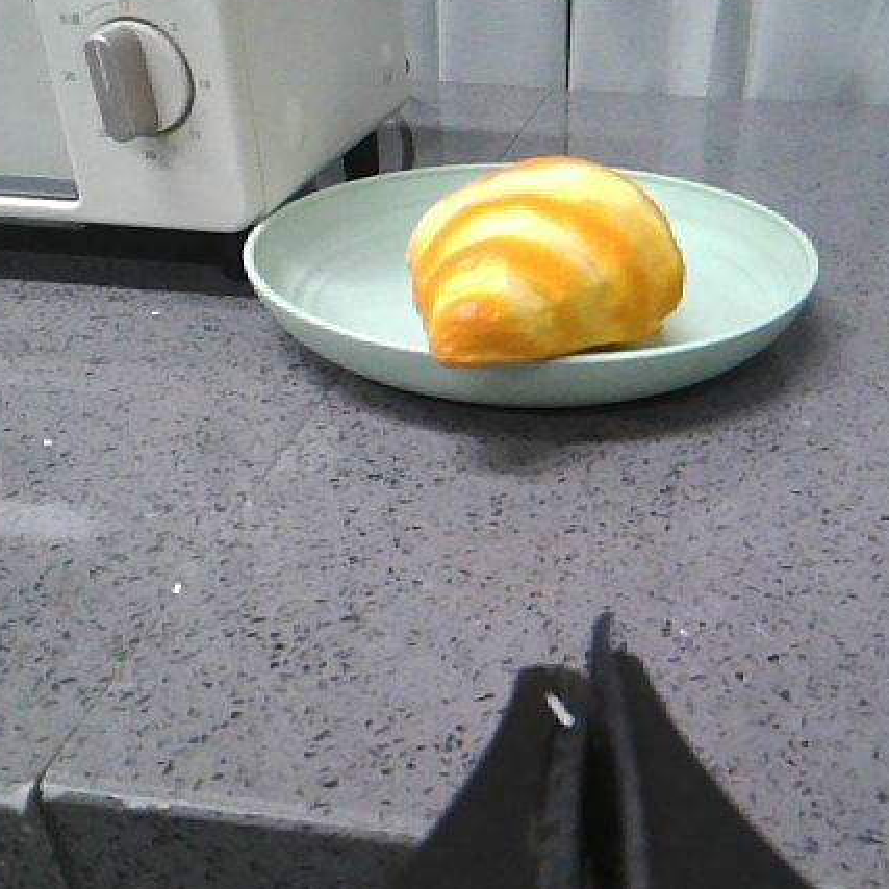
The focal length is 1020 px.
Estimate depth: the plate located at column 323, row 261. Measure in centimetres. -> 37.7
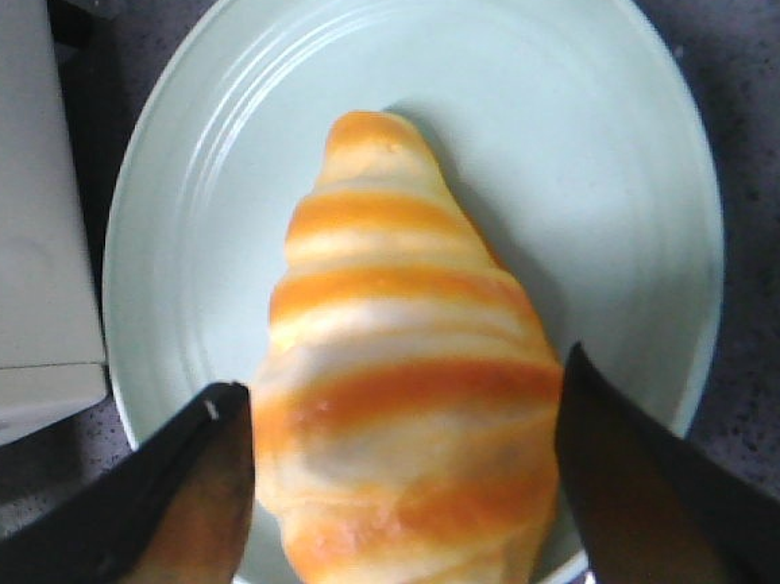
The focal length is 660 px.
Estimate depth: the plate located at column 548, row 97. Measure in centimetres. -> 17.9
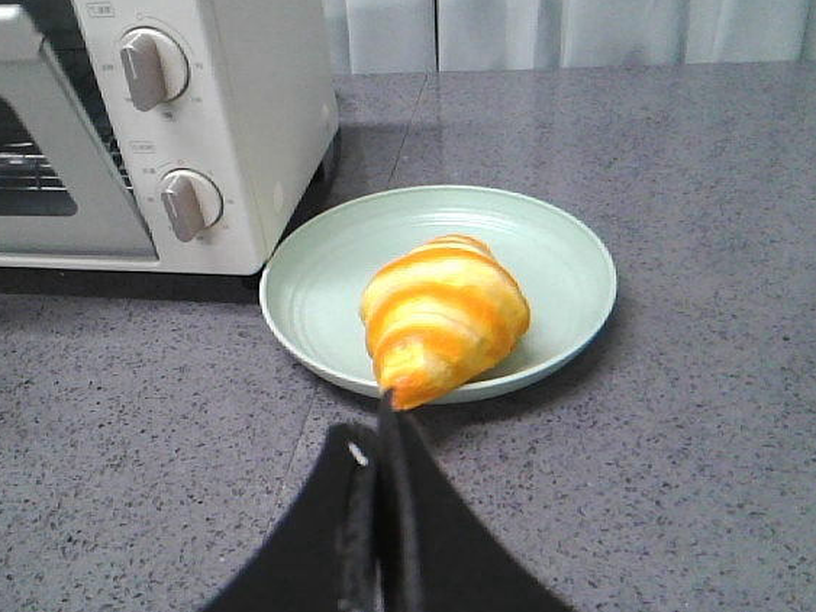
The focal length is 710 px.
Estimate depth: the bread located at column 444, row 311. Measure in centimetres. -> 31.7
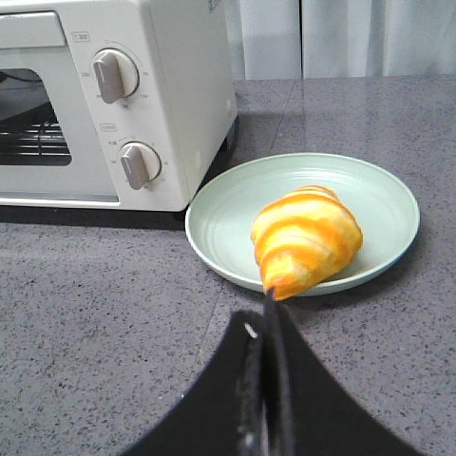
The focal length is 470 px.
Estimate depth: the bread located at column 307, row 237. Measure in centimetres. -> 31.6
